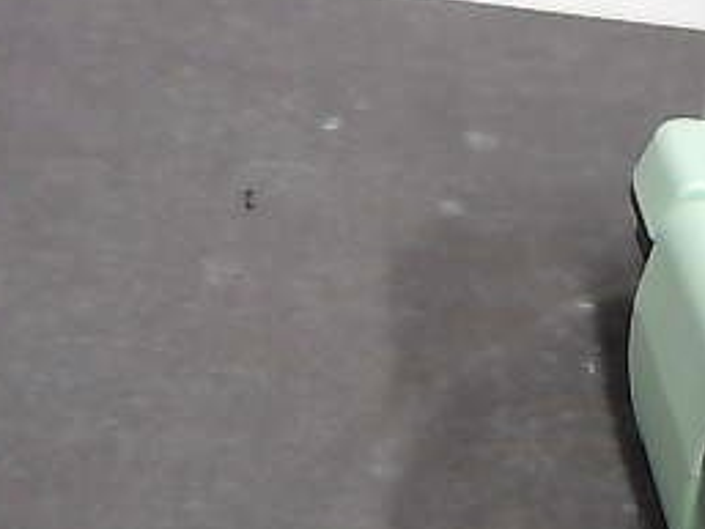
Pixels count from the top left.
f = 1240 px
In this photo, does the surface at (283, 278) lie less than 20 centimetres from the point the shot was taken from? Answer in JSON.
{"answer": false}
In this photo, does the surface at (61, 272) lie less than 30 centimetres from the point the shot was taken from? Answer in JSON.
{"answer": false}
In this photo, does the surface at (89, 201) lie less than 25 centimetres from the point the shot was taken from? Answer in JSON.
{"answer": false}
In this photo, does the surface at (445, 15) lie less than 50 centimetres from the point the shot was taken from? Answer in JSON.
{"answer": false}
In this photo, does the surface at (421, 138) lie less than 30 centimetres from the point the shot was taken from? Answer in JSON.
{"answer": false}
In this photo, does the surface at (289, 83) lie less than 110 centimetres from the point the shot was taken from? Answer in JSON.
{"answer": true}
